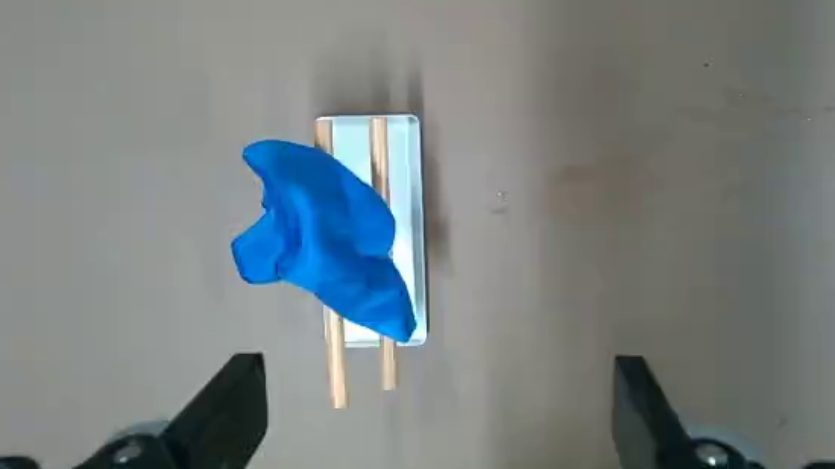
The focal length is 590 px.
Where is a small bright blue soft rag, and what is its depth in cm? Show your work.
Location: (322, 237)
Endpoints: (308, 291), (354, 175)
Apparent span = sqrt((354 - 308)^2 + (291 - 175)^2) = 125 px
True span ≈ 9.3 cm
Depth = focal length * true span / apparent span = 590 * 9.3 / 125 = 43.9 cm
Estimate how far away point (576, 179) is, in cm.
60.6
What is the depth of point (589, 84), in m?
0.595
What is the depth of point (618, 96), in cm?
59.6
